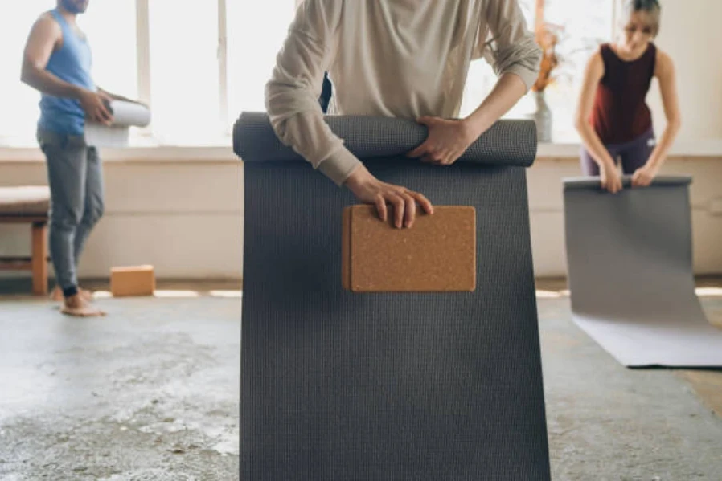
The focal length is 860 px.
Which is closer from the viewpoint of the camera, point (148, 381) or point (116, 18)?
point (148, 381)

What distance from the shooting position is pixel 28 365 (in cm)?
329

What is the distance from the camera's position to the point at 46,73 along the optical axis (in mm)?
3871

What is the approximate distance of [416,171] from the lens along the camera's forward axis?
70.4 inches

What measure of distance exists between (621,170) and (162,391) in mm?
2499

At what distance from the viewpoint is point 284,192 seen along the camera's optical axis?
1766 millimetres

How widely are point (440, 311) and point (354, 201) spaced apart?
289mm

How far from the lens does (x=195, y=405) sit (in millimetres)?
2746

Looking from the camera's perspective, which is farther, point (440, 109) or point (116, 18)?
point (116, 18)

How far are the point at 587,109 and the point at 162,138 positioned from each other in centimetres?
297

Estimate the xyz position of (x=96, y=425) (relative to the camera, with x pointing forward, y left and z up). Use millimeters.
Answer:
(2531, 776, -544)

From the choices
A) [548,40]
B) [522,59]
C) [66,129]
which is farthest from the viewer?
[548,40]

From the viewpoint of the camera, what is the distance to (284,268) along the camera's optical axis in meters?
1.77

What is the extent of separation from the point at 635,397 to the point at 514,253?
1264 millimetres

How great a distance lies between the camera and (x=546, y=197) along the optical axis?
18.6 feet

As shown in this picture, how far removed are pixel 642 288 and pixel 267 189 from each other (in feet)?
9.25

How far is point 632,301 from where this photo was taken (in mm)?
4063

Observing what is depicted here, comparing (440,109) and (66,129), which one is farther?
(66,129)

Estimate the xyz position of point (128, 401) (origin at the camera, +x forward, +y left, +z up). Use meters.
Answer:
(2.78, 0.75, -0.52)

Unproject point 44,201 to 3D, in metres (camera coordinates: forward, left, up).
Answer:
(4.97, 1.82, 0.22)

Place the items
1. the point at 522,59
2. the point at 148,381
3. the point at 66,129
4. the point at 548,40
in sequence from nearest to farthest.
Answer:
the point at 522,59 < the point at 148,381 < the point at 66,129 < the point at 548,40

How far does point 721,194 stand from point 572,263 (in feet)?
7.09

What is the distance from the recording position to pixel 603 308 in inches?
161
